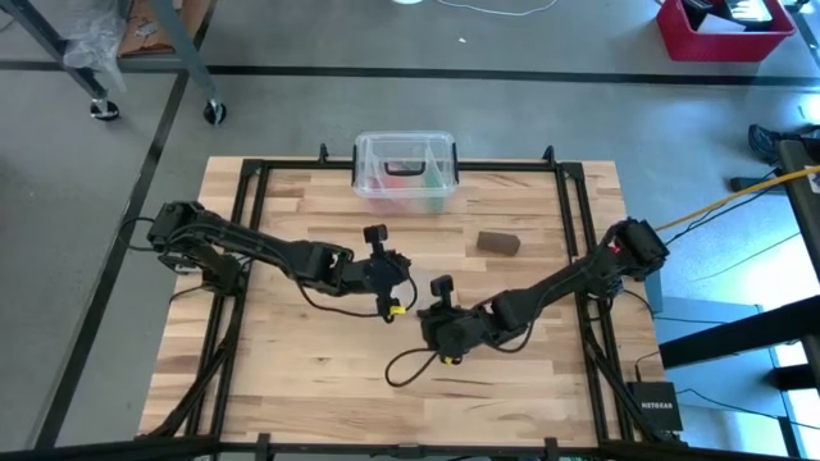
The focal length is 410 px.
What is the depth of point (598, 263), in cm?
66.4
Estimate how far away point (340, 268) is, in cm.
70.9
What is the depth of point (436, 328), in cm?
79.7
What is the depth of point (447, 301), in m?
0.856
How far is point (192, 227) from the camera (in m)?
0.650
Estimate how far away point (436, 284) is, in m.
0.832
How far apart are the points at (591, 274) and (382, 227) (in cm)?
38.6
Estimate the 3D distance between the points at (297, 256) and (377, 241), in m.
0.174
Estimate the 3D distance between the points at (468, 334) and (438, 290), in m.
0.149
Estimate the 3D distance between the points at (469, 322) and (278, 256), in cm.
35.5
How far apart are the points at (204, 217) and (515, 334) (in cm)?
56.7
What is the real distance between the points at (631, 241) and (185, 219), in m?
0.758
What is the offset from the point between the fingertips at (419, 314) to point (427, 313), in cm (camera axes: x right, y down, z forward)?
1.6, -1.1, -3.8
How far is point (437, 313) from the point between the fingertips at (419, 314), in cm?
8.4
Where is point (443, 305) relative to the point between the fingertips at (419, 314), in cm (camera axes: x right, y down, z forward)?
5.0, -3.3, -6.8
